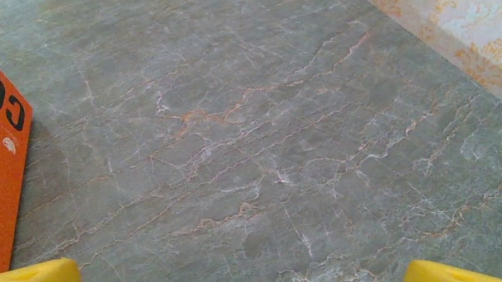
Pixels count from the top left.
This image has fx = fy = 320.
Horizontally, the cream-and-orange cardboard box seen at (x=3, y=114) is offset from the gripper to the left.
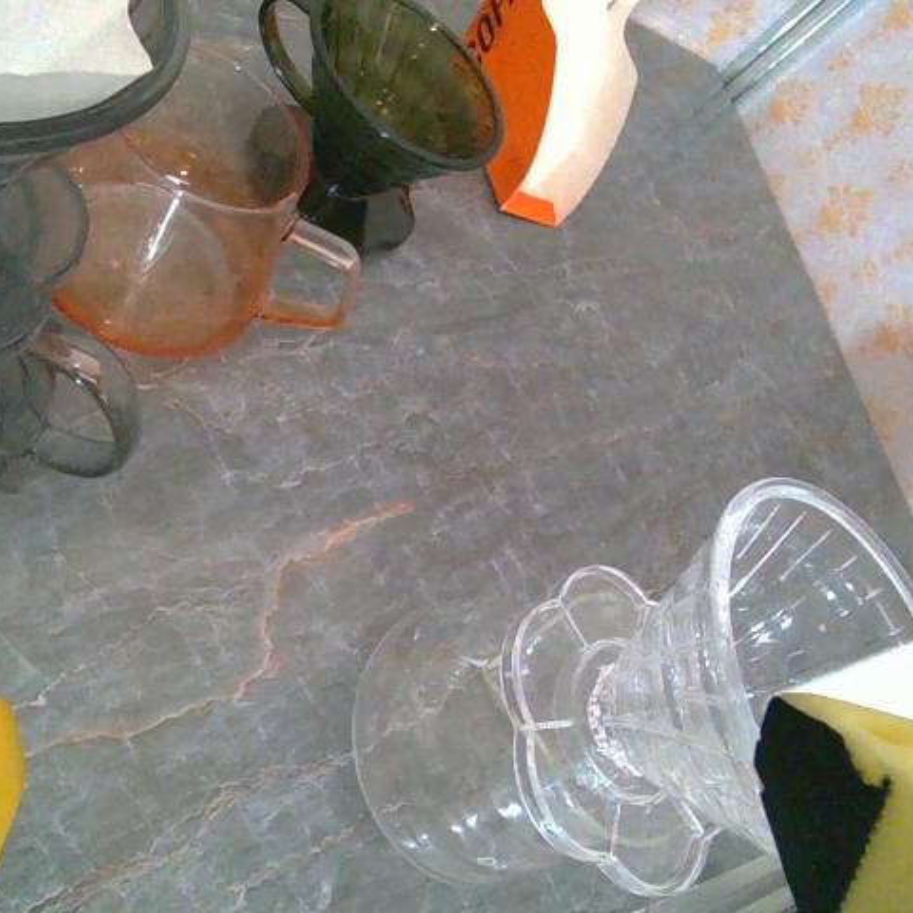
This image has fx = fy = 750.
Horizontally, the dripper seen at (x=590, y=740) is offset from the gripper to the right.
